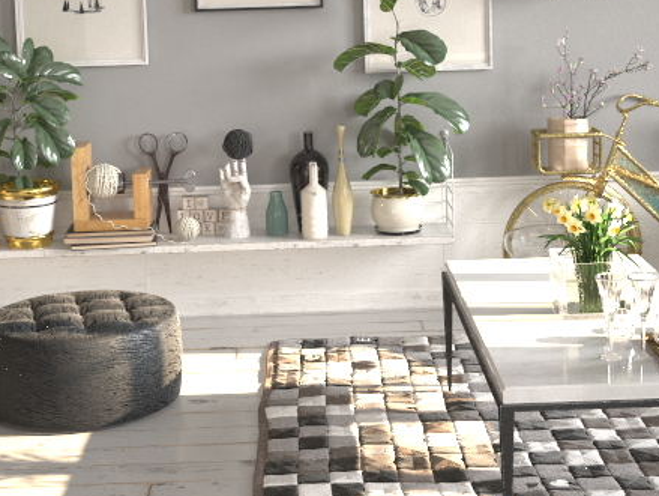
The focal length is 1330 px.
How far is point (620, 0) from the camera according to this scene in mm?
5933

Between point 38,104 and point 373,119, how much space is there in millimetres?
1440

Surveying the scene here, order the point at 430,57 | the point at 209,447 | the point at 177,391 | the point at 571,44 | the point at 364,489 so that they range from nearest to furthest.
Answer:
the point at 364,489 < the point at 209,447 < the point at 177,391 < the point at 430,57 < the point at 571,44

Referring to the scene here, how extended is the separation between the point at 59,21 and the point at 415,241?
1865mm

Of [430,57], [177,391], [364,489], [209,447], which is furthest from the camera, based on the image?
[430,57]

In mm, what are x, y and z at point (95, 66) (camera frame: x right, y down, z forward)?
(-1059, -815, 5954)

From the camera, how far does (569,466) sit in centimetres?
426

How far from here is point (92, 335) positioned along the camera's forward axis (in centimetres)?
468

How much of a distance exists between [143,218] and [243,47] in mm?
889

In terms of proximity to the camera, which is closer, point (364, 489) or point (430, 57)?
point (364, 489)

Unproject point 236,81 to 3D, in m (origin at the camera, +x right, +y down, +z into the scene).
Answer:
(-0.42, -0.75, 5.98)

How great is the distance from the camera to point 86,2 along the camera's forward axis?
5.87 metres

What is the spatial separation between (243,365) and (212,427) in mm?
695

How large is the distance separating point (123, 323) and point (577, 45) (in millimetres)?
2505

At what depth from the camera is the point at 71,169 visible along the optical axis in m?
5.79

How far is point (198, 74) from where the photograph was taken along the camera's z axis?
5.97 m

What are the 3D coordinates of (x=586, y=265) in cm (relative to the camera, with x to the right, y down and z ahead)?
(77, 5, 401)

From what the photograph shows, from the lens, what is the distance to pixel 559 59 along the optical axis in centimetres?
599

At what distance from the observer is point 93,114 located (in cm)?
600

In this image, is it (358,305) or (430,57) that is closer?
(430,57)

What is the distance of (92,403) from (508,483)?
1732mm

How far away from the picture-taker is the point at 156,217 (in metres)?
6.07

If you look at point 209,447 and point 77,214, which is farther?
point 77,214
